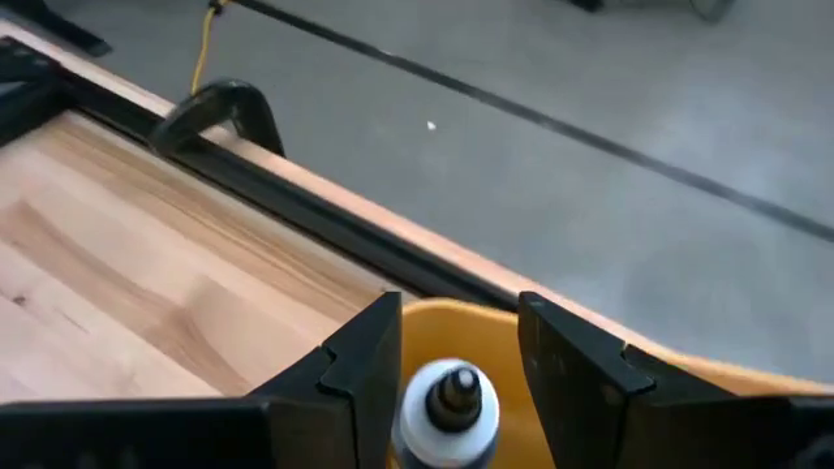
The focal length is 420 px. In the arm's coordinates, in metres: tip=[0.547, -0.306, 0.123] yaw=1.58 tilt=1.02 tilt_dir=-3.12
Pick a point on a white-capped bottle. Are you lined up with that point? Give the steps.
White-capped bottle: pixel (447, 407)
Going straight down, the gripper lands at: (448, 425)
Error right in the image: about -0.004 m
Error up in the image: about -0.022 m (as if seen from straight overhead; perspective puts the point's pixel above the landing spot)
Image right, in the arm's axes = (cos(yaw), sin(yaw)) = (cos(1.58), sin(1.58)) = (-0.009, 1.000)
Image up, in the arm's axes = (-sin(yaw), cos(yaw)) = (-1.000, -0.009)
Move = error right * image right + error up * image up = -0.004 * (-0.009, 1.000) + (-0.022) * (-1.000, -0.009) = (0.022, -0.004) m
Target = tip + move = (0.547, -0.306) + (0.022, -0.004) = (0.569, -0.310) m
Distance to move = sqrt(0.022^2 + (-0.004)^2) = 0.022 m
Lined up (within 0.02 m)? 0.022 >= 0.02, so no
